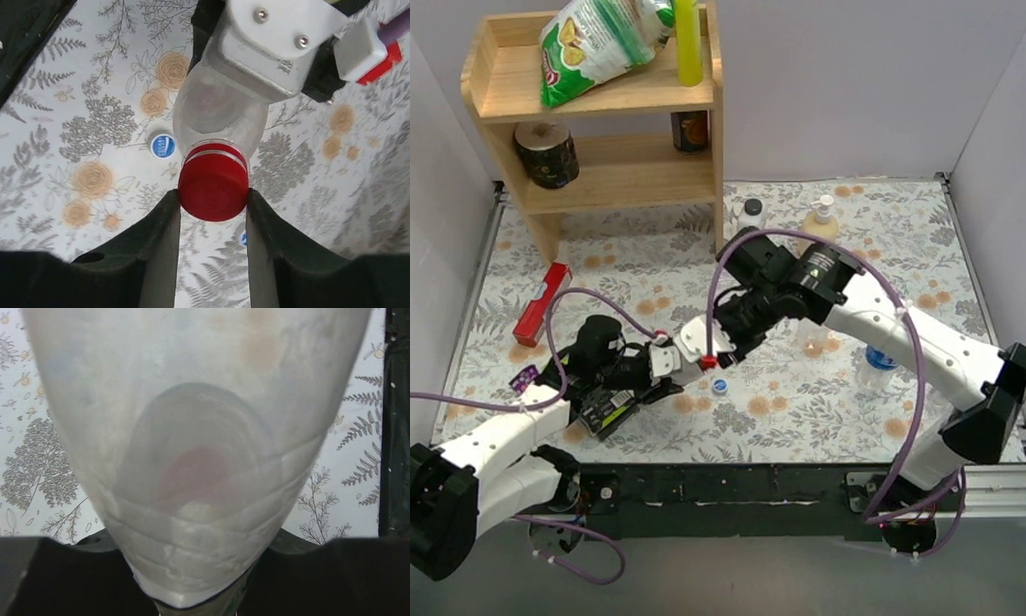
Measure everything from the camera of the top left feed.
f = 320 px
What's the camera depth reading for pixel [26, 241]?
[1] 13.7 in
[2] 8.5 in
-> 1
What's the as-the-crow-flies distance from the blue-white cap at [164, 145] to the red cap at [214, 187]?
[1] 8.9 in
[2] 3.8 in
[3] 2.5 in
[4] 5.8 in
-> 1
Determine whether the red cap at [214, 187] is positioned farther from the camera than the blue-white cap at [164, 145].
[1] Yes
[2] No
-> 2
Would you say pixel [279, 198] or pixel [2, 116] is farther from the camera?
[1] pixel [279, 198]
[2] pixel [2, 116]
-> 1
